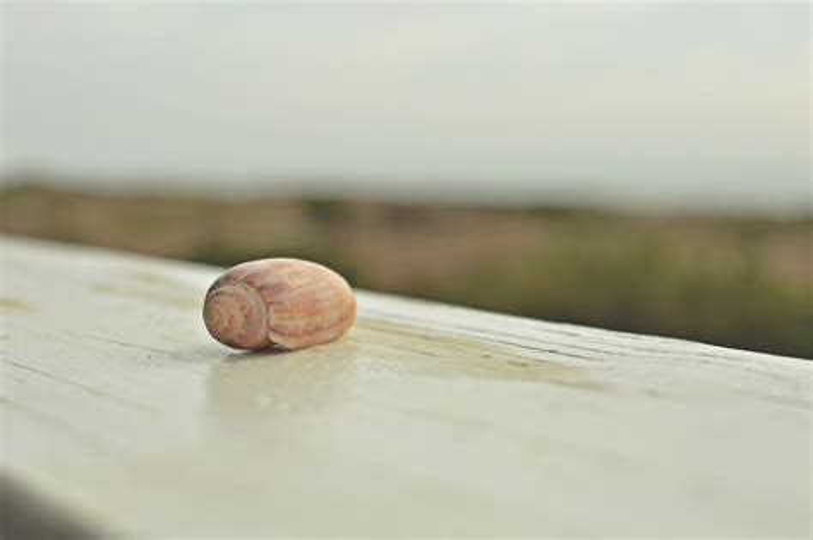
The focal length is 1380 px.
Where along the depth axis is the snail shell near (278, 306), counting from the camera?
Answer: 0.211 m.
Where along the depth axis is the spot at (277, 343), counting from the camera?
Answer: 0.209 m.
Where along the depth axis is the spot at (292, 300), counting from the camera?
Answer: 0.214 m.
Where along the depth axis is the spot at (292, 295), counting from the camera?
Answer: 0.214 m.
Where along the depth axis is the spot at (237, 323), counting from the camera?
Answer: 0.209 m.
